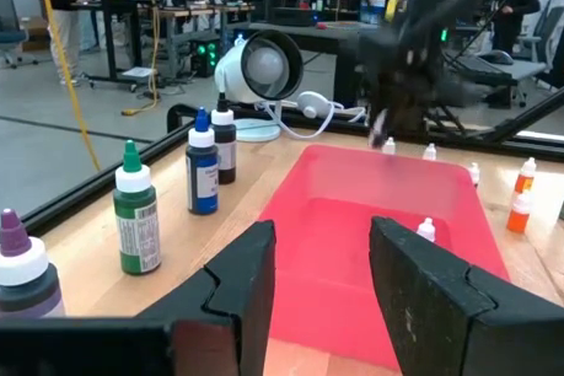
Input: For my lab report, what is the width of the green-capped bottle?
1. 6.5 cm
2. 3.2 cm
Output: 2. 3.2 cm
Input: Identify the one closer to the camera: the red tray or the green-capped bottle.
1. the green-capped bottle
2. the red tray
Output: 1. the green-capped bottle
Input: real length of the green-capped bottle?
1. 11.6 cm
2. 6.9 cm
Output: 1. 11.6 cm
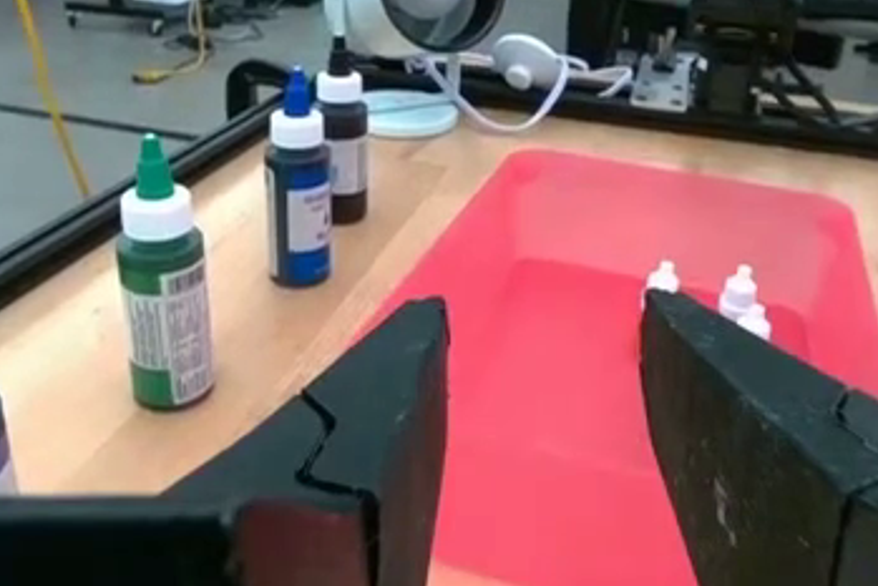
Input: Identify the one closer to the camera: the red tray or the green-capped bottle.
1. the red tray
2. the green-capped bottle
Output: 1. the red tray
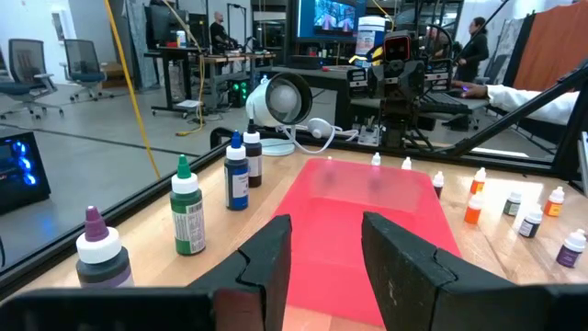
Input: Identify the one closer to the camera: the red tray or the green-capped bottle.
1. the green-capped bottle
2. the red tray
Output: 1. the green-capped bottle
